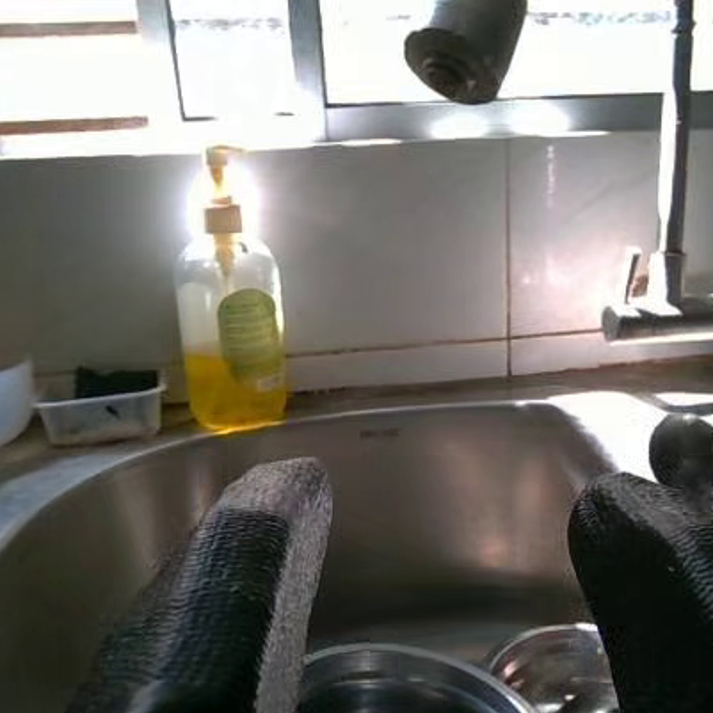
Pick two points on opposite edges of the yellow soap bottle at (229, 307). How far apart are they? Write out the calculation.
Actual size ~ 18.7 cm
Edge pixels: (217, 146), (239, 426)
Apparent size = sqrt((239 - 217)**2 + (426 - 146)**2) = 281 px
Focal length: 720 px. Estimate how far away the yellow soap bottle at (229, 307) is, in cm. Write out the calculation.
Depth = focal length * actual size / apparent size = 720 * 18.7 / 281 = 47.9 cm
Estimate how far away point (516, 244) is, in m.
0.567
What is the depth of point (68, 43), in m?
0.795
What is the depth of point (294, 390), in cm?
56.8
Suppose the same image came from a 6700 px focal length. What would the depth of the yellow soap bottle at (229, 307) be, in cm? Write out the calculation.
Depth = focal length * actual size / apparent size = 6700 * 18.7 / 281 = 445.9 cm
